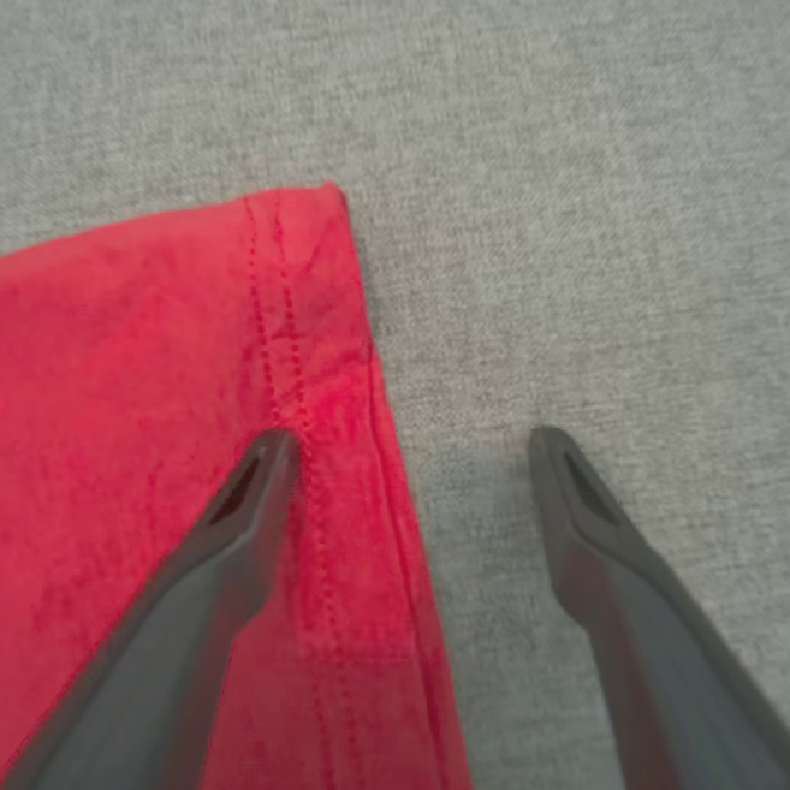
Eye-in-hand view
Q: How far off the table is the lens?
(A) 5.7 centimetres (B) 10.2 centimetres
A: (B)
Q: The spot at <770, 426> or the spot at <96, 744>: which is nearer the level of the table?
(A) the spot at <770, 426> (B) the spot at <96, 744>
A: (A)
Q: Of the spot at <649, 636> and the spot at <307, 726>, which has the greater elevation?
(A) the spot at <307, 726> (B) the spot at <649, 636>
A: (B)
